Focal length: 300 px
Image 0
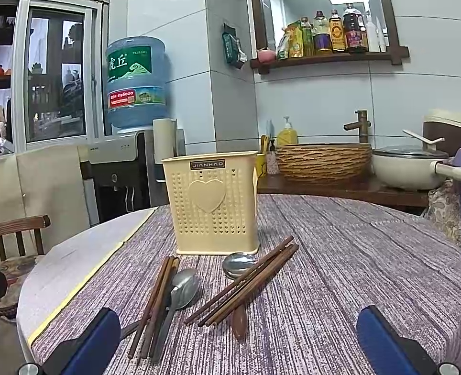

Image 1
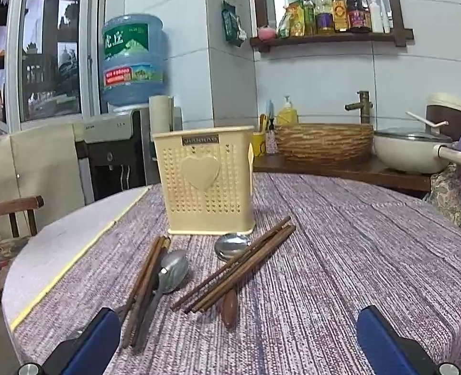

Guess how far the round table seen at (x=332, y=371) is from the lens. I'd say 165 mm.
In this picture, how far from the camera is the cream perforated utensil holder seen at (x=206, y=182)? Approximately 417 mm.
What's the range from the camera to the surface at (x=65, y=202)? About 1093 mm.
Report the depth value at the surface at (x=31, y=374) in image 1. The camera is 57 mm from the surface at (x=31, y=374) in image 1.
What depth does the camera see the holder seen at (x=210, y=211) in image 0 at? 443 mm.
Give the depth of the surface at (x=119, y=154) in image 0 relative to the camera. Looks like 1068 mm.
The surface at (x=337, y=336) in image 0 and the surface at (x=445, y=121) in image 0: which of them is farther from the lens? I'd go with the surface at (x=445, y=121) in image 0.
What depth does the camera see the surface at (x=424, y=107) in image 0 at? Somewhere near 1088 mm.
